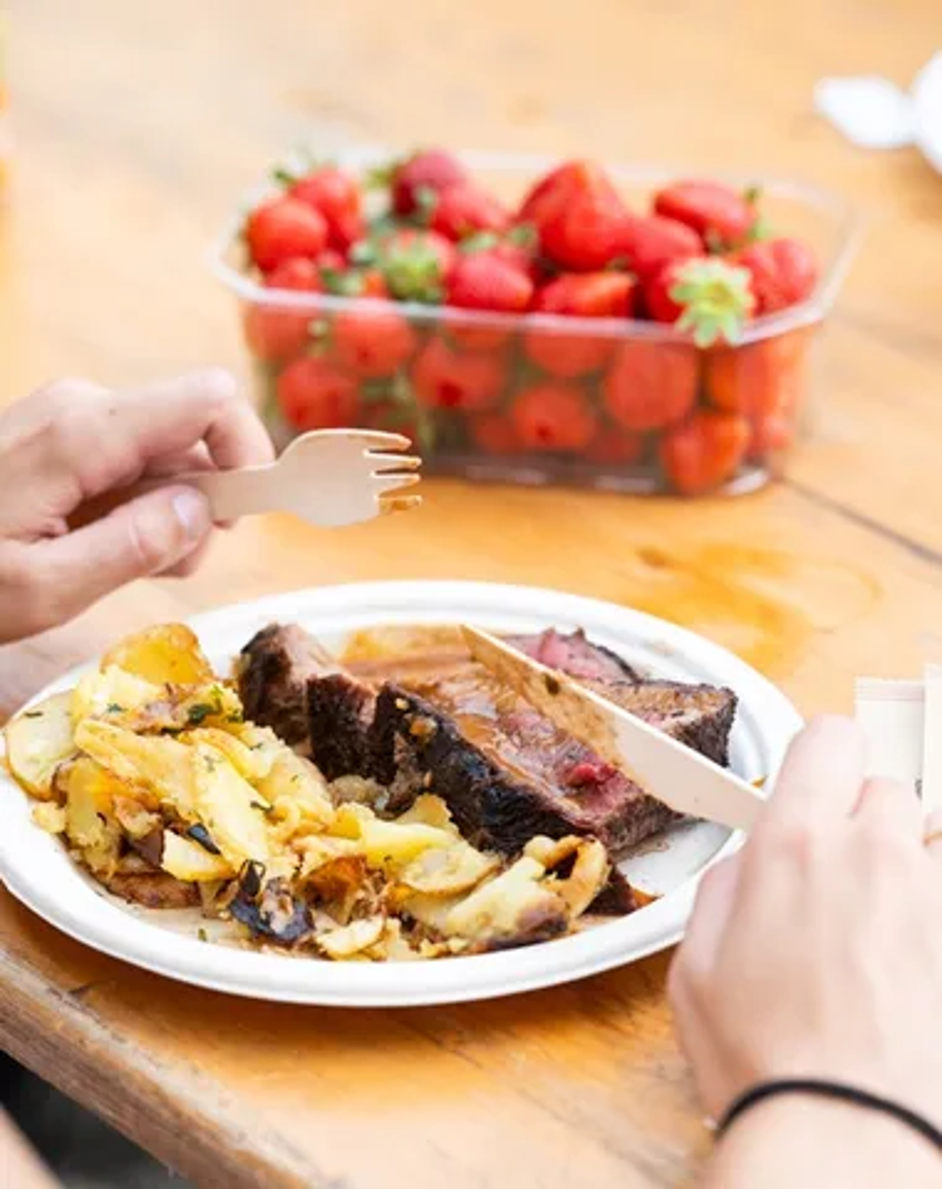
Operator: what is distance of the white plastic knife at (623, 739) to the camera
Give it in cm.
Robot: 78.9 cm
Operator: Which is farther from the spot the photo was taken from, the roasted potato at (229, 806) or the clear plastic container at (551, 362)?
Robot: the clear plastic container
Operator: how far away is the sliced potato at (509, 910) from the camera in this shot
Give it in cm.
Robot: 79.1 cm
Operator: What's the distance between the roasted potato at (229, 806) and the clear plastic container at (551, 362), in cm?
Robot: 27.2 cm
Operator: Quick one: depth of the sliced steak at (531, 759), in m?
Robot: 0.843 m
